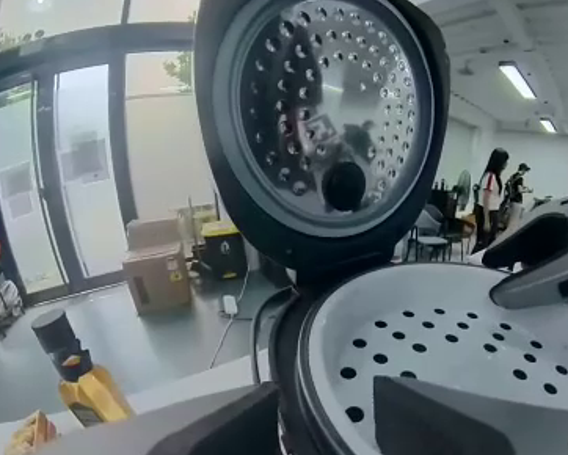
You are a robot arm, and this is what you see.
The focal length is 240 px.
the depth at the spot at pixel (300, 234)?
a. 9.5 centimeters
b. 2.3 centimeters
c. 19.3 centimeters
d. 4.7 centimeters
c
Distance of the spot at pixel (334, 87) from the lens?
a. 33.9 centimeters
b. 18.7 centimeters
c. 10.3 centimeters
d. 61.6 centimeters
b
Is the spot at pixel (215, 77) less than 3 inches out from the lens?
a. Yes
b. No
b
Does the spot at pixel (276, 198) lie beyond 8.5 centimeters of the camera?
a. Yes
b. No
a
